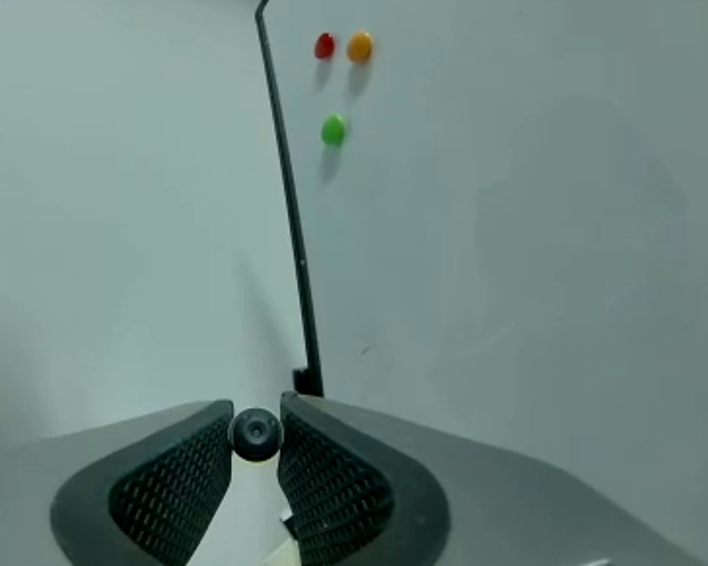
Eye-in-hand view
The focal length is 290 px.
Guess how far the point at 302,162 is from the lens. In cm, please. Around 30.6 centimetres.
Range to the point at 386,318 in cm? Somewhere near 23.8 centimetres.
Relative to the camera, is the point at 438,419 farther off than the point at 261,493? no
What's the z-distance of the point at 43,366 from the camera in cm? Close to 36.3 centimetres.
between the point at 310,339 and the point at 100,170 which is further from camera The point at 100,170 is deeper.
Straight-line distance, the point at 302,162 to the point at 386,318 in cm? Straight line: 19.1 centimetres.
